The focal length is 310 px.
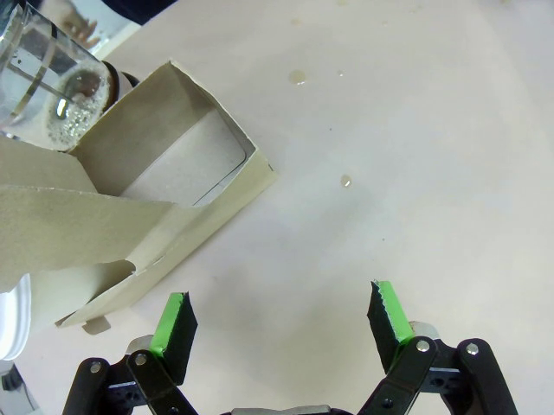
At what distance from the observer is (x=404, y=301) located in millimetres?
225

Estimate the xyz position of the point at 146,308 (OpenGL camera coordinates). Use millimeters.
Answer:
(-114, -85, -251)

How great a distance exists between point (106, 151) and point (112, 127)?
0.024m

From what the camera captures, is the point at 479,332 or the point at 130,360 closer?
the point at 130,360

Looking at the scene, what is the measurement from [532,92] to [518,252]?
0.518 ft

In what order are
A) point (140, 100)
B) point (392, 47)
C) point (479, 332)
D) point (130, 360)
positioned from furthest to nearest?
point (392, 47) > point (479, 332) > point (140, 100) > point (130, 360)

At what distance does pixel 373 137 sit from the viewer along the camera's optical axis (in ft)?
0.778

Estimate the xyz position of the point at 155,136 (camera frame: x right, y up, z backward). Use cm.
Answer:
(-9.5, 5.9, -22.8)

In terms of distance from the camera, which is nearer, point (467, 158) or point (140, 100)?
point (140, 100)

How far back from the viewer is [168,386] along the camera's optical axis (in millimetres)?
79

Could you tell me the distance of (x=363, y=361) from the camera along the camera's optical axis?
0.226 meters

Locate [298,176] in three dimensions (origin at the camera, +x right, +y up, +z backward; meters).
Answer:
(0.017, 0.027, -0.243)

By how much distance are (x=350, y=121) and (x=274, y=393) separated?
233mm

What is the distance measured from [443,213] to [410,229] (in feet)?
0.102

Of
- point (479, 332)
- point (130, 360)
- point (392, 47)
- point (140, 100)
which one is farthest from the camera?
point (392, 47)

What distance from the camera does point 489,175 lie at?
0.222 metres

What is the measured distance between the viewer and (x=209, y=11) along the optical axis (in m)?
0.266

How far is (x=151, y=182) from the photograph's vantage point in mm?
259

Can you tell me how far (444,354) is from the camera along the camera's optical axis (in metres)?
0.089

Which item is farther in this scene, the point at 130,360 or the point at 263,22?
the point at 263,22

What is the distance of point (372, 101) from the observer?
239mm

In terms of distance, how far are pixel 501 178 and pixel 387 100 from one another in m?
0.121

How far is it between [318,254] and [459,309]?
0.419ft
